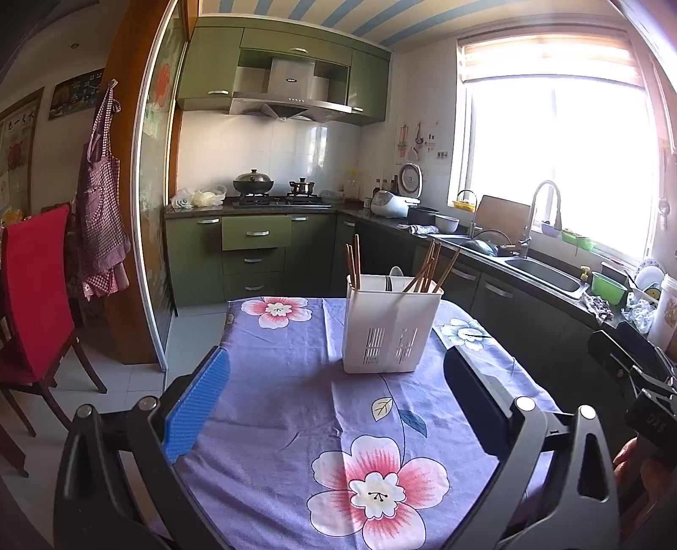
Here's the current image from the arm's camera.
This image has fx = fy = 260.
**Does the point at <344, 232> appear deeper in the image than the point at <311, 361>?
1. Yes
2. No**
1

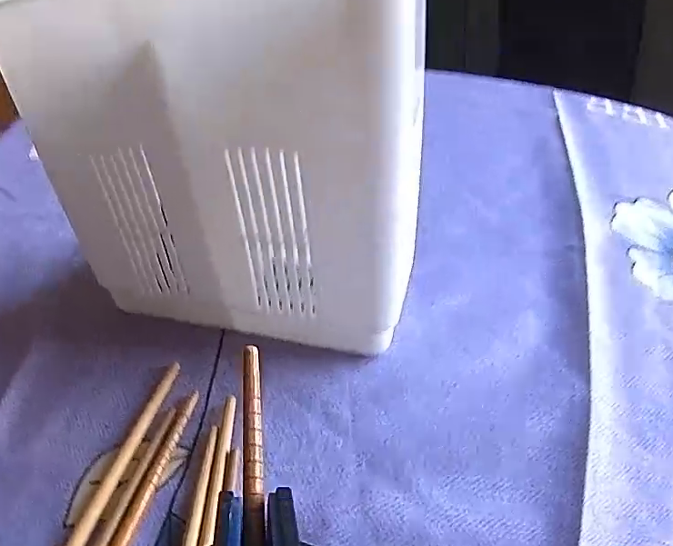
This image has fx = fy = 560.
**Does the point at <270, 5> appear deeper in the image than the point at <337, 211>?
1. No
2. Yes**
1

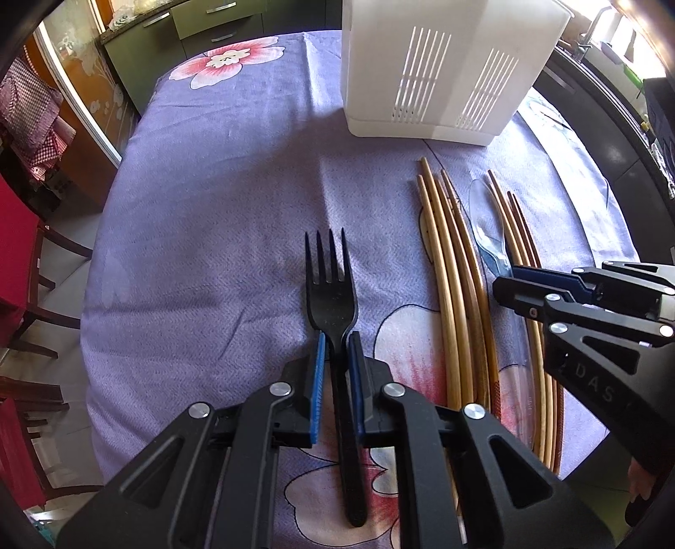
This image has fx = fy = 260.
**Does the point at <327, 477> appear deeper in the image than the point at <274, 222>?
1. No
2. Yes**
1

